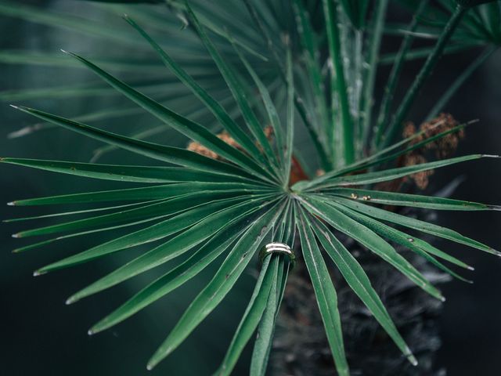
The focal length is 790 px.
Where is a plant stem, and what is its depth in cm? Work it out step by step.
Position in the image: (423, 76)
Opposite edges: (383, 145), (461, 5)
Apparent span = √((461 - 383)² + (145 - 5)²) = 160 px
Real span ≈ 12.0 cm
Distance from the camera = focal length × real span / apparent span = 790 × 12.0 / 160 = 59.2 cm
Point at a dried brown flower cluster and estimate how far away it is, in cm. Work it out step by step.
Position in the image: (432, 146)
Opposite edges: (409, 178), (451, 115)
Apparent span = √((451 - 409)² + (178 - 115)²) = 76 px
Real span ≈ 6.1 cm
Distance from the camera = focal length × real span / apparent span = 790 × 6.1 / 76 = 63.4 cm
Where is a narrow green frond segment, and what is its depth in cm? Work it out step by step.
Position in the image: (145, 193)
Opposite edges: (11, 202), (269, 188)
Apparent span = √((269 - 11)² + (202 - 188)²) = 258 px
Real span ≈ 17.6 cm
Distance from the camera = focal length × real span / apparent span = 790 × 17.6 / 258 = 53.9 cm
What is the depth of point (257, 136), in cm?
58.4
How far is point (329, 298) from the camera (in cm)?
50.0
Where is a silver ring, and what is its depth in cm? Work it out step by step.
Position in the image: (277, 250)
Opposite edges: (261, 250), (293, 254)
Apparent span = √((293 - 261)² + (254 - 250)²) = 32 px
Real span ≈ 2.2 cm
Distance from the camera = focal length × real span / apparent span = 790 × 2.2 / 32 = 54.3 cm
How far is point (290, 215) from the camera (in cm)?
55.8
